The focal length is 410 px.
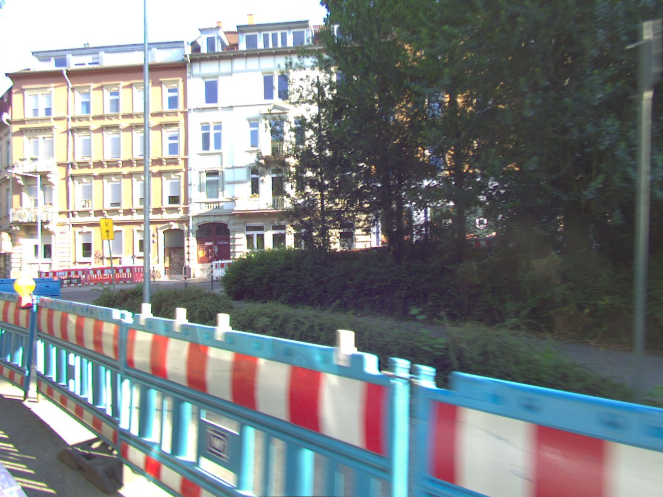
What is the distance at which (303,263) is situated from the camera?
37.7 feet

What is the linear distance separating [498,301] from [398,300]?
2196 millimetres

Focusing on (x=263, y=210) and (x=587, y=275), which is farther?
(x=263, y=210)

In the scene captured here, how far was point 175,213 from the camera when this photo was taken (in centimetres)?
2864

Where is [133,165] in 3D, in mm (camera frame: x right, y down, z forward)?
(-14142, -5811, 28708)

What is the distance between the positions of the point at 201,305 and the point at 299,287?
4001 millimetres

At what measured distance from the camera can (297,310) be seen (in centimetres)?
1065

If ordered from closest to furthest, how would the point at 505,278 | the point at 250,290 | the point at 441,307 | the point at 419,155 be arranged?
the point at 505,278, the point at 441,307, the point at 419,155, the point at 250,290

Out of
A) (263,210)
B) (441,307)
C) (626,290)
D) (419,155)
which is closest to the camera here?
(626,290)

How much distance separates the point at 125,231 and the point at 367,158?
25.1 m

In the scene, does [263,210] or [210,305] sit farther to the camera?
[263,210]

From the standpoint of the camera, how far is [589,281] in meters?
7.15

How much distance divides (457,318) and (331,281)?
331 cm

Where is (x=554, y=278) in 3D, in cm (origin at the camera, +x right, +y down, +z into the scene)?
(409, 54, 788)

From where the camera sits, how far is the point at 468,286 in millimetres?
8502

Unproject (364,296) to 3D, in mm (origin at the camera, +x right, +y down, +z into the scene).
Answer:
(784, 1125, 9968)

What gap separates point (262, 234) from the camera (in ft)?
93.5

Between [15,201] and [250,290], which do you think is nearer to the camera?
[250,290]

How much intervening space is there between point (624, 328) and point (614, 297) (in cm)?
49

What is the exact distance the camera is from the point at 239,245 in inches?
1113

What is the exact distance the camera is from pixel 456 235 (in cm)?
898

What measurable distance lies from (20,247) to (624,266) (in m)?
34.9

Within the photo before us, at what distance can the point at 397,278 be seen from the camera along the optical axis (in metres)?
9.38
